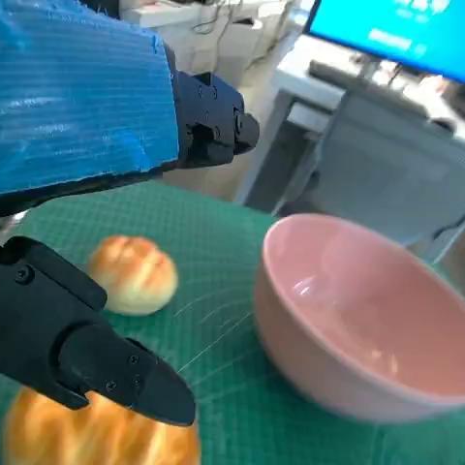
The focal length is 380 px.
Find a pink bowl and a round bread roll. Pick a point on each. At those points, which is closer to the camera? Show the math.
Pink bowl: at (375, 330), depth ≈ 37.1 cm
Round bread roll: at (133, 276), depth ≈ 31.4 cm
Comparison: 31.4 < 37.1
Closer: round bread roll
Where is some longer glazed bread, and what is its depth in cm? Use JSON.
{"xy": [101, 437], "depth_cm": 20.6}
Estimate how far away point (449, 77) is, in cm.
106.4
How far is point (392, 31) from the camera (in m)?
1.013
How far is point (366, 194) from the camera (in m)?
1.038
